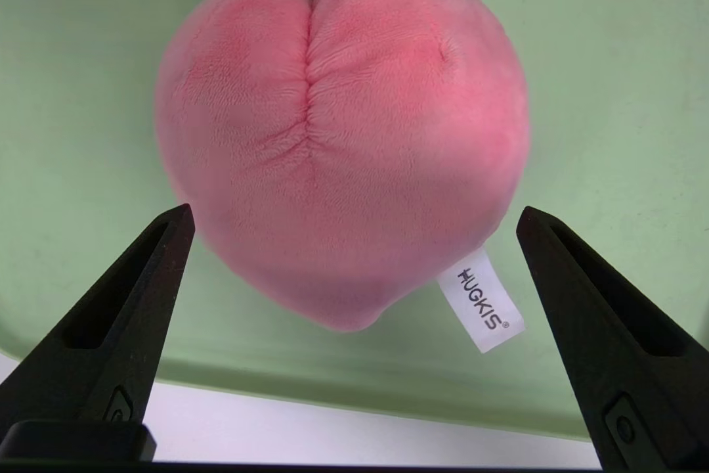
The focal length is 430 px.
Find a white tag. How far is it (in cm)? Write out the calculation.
Location: (469, 283)
Edges: (456, 315), (504, 288)
Span in pixels = √((504 − 456)² + (315 − 288)²) = 55 px
Actual span ≈ 2.0 cm
Distance = focal length × actual span / span in pixels = 430 × 2.0 / 55 = 15.6 cm
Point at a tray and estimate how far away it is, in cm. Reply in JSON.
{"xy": [41, 66], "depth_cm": 20.3}
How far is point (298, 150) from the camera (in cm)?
11.8
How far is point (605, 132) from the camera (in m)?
0.180
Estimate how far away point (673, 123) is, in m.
0.176
